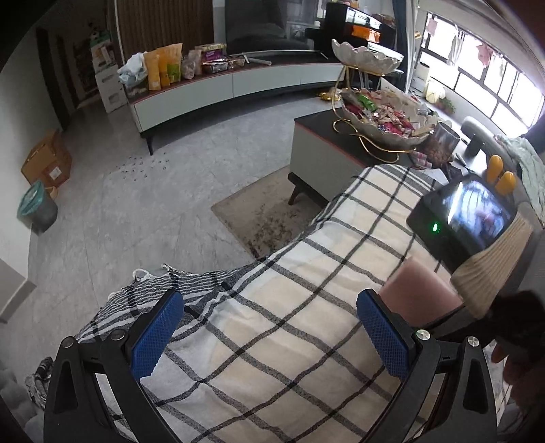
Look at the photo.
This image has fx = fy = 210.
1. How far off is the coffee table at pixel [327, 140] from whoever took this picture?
I'd estimate 21.2in.
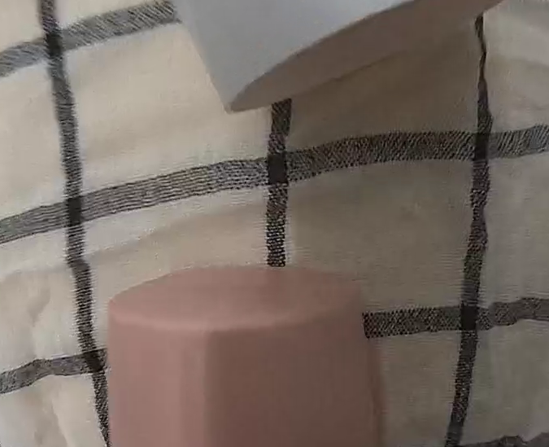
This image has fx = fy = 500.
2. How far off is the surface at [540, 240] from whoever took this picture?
I'd estimate 5.4in.
